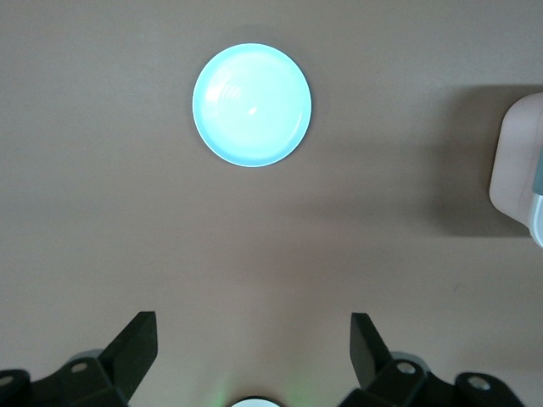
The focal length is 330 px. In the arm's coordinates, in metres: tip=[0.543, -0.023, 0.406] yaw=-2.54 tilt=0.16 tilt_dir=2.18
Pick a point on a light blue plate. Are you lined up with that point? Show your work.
Light blue plate: at (251, 97)
Going straight down, the gripper lands at: (267, 185)
Offset right in the image ~ -0.022 m
Offset up in the image ~ 0.143 m
Image right, in the arm's axes = (cos(yaw), sin(yaw)) = (cos(-2.54), sin(-2.54)) = (-0.824, -0.566)
Image up, in the arm's axes = (-sin(yaw), cos(yaw)) = (0.566, -0.824)
Move = offset right * image right + offset up * image up = -0.022 * (-0.824, -0.566) + 0.143 * (0.566, -0.824) = (0.099, -0.105) m
Target = tip + move = (0.543, -0.023) + (0.099, -0.105) = (0.642, -0.128) m
Length of the move = sqrt(0.099**2 + (-0.105)**2) = 0.144 m
Lined up (within 0.02 m)? 0.144 >= 0.02, so no
